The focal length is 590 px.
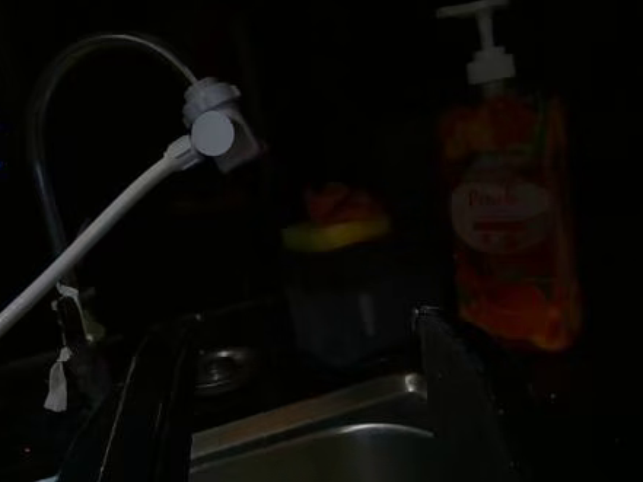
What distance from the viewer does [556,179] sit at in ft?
1.469

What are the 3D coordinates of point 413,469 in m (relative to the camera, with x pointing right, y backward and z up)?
(0.068, -0.453, -0.172)

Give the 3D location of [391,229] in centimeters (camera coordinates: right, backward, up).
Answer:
(6.0, -52.5, 1.1)

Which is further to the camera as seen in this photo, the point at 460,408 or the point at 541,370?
the point at 541,370

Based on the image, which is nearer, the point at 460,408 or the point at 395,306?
the point at 460,408

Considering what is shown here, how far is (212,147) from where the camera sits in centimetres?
36.8

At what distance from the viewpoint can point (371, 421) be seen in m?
0.485

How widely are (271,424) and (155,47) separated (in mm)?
306

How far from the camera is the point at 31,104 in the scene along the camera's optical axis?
425 millimetres

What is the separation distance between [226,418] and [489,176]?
11.25 inches

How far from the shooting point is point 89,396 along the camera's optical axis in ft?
1.537

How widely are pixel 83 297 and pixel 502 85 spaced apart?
0.368 meters

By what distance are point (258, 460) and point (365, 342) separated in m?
0.140

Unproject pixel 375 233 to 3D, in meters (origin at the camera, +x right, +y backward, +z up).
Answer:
(0.045, -0.517, 0.007)

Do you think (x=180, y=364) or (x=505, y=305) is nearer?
(x=180, y=364)

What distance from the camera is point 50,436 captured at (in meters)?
0.484

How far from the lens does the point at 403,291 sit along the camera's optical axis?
0.538 meters

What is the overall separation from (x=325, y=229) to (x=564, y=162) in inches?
7.47

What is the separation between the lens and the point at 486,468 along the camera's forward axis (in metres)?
0.077

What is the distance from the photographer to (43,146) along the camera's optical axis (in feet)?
1.439

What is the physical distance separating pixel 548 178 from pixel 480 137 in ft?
0.188
